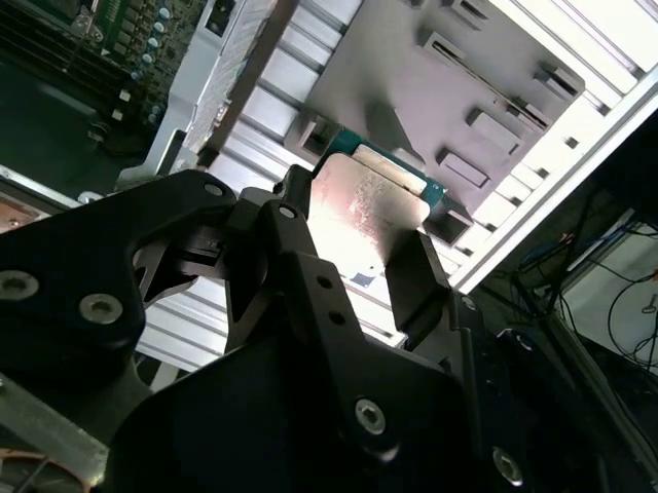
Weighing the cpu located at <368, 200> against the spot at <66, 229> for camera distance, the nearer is the spot at <66, 229>.
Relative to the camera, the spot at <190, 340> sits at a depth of 56 cm.
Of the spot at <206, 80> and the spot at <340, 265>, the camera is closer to the spot at <340, 265>.
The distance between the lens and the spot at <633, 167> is 115 cm.
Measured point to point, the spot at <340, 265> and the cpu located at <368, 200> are 3 cm apart.
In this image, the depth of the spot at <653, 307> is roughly 144 cm.
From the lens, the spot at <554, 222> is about 139 cm away.
